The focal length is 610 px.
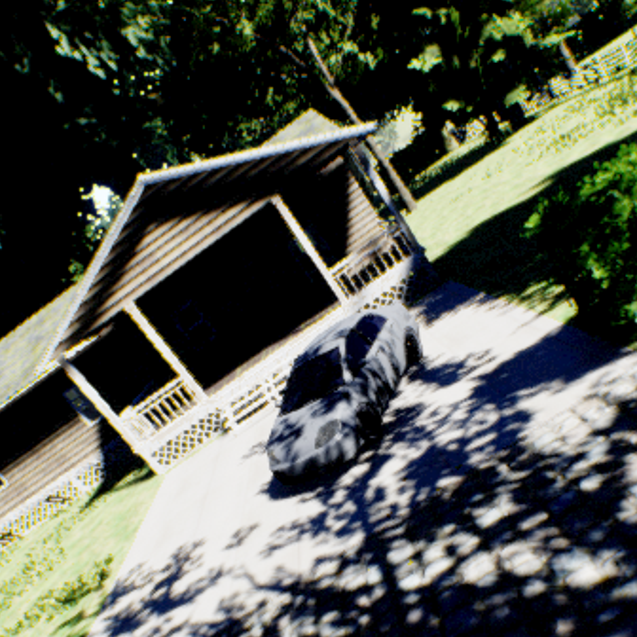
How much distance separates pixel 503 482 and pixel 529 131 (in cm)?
3351

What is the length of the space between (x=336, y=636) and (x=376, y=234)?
17504 mm

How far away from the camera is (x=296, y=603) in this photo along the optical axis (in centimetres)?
717

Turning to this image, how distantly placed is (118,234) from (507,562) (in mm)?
13751

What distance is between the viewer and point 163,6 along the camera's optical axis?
111 feet

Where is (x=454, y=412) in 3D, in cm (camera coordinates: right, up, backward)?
(215, -151, -940)

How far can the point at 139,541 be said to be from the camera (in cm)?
1357

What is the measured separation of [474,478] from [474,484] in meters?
0.14

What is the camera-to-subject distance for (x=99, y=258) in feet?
54.4

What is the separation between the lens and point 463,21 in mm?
38926

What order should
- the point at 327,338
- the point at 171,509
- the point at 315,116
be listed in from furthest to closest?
the point at 315,116, the point at 171,509, the point at 327,338

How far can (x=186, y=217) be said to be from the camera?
55.8 ft

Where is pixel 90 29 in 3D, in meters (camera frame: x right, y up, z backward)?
(-10.50, 13.02, -31.28)

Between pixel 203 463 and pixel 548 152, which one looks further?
pixel 548 152

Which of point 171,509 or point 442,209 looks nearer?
point 171,509

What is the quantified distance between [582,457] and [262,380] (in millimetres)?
11676

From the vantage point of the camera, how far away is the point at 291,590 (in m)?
7.56

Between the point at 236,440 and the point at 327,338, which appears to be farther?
the point at 236,440

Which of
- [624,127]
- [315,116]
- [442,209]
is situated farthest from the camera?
[442,209]

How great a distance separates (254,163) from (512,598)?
13895 millimetres

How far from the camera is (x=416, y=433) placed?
9576 millimetres

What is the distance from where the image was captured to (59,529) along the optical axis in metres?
19.9

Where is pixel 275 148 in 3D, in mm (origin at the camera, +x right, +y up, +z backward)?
(-1042, 4142, -16344)
